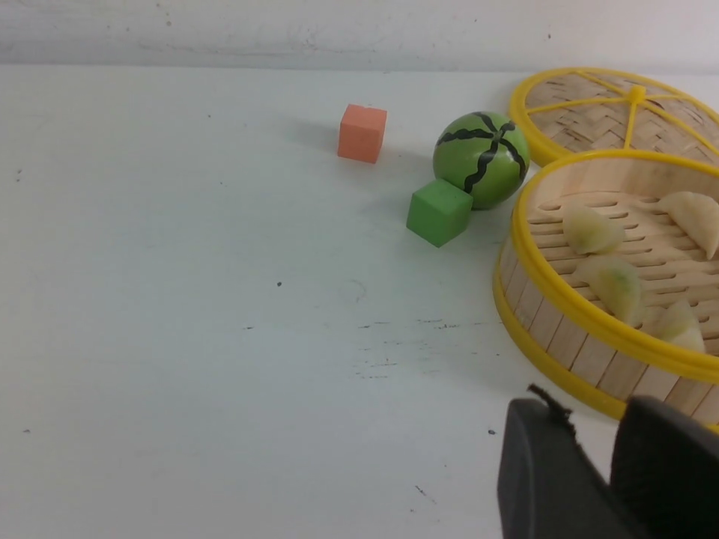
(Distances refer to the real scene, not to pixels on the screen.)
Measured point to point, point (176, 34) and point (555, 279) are 49.6cm apart.
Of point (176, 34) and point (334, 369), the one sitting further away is point (176, 34).
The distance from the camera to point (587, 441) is 40.9cm.
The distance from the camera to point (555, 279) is 41.7cm.
